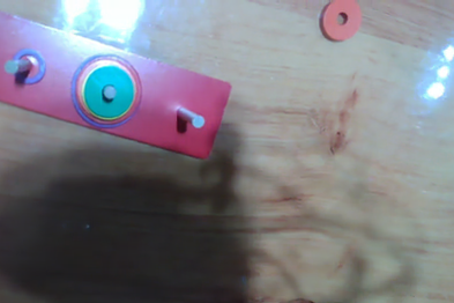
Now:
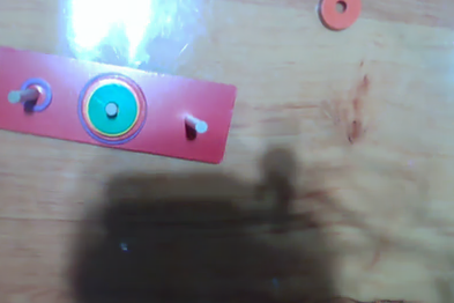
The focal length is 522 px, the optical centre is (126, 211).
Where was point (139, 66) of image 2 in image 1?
[138, 51]
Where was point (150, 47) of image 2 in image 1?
[152, 34]
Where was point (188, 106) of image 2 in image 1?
[183, 99]
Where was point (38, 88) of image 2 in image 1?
[32, 60]
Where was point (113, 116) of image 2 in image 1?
[110, 99]
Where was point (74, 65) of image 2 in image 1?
[73, 41]
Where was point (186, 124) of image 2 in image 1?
[179, 116]
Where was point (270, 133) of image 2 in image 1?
[257, 135]
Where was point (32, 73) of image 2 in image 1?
[28, 44]
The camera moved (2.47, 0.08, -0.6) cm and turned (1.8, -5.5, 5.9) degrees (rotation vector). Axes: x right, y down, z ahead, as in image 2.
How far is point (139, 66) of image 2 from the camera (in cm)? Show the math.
In image 1: (138, 51)
Lens distortion: small
With the camera's turn undone = (138, 51) rotated by (-1.8, 5.5, -5.9) degrees = (172, 65)
Parallax in x = 172 - 139 = 33 px
Pixels from centre = 172 - 126 = 46 px
Depth = (focal length * move right - pixels from centre * move ahead) / parallax = (522 * 2.47 - 46 * (-0.6)) / 33 = (1289.34 - (-27.6)) / 33 = 1316.94 / 33 = 39.9 cm
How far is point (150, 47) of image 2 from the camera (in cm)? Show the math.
In image 1: (152, 34)
Lens distortion: small
With the camera's turn undone = (152, 34) rotated by (-1.8, 5.5, -5.9) degrees = (184, 46)
Parallax in x = 184 - 150 = 34 px
Pixels from centre = 184 - 126 = 58 px
Depth = (focal length * move right - pixels from centre * move ahead) / parallax = (522 * 2.47 - 58 * (-0.6)) / 34 = (1289.34 - (-34.8)) / 34 = 1324.14 / 34 = 38.9 cm
